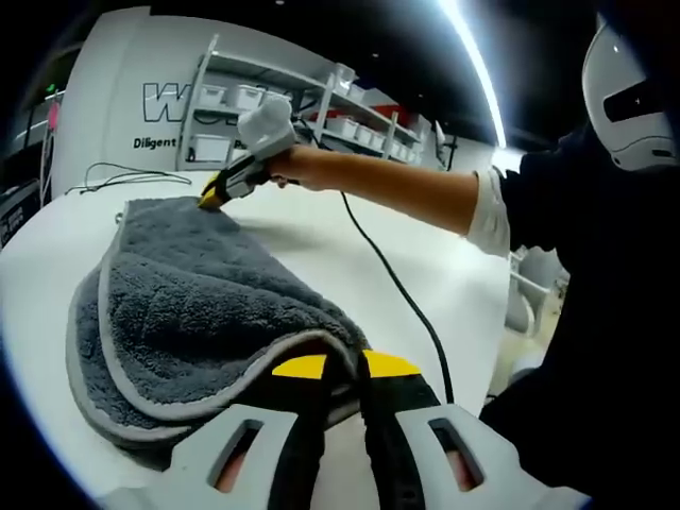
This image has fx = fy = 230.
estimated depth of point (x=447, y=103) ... 3482 mm.
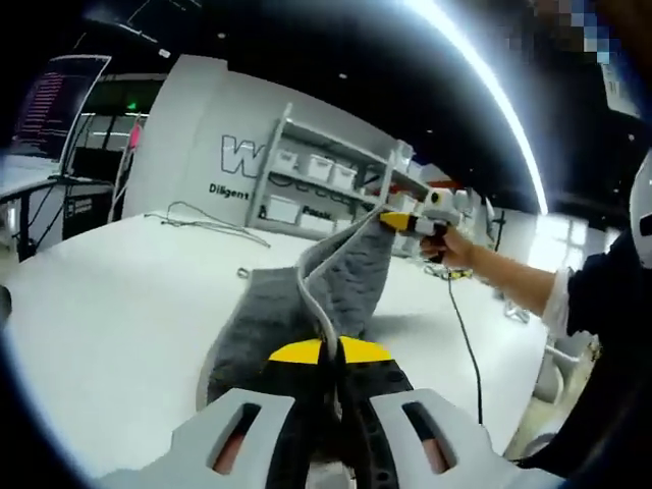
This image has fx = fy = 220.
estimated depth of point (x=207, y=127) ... 2197 mm.
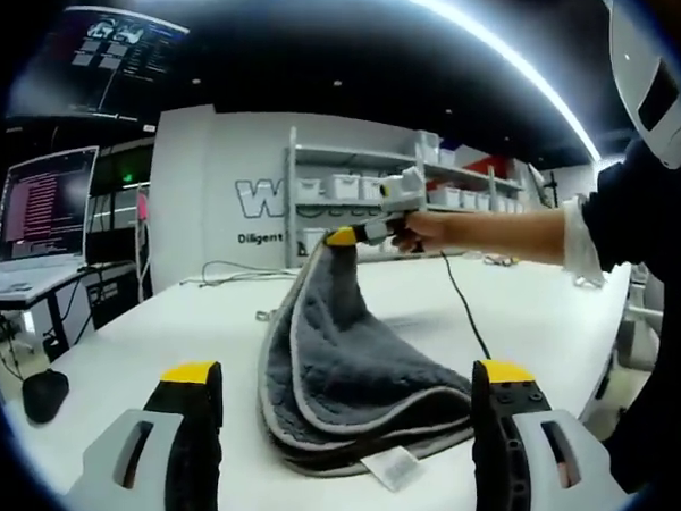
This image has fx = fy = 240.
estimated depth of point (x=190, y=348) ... 297 mm.
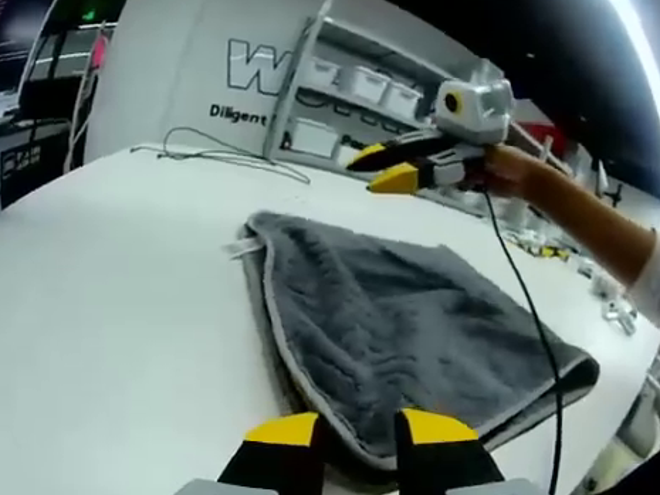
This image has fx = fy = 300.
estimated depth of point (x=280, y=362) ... 174 mm.
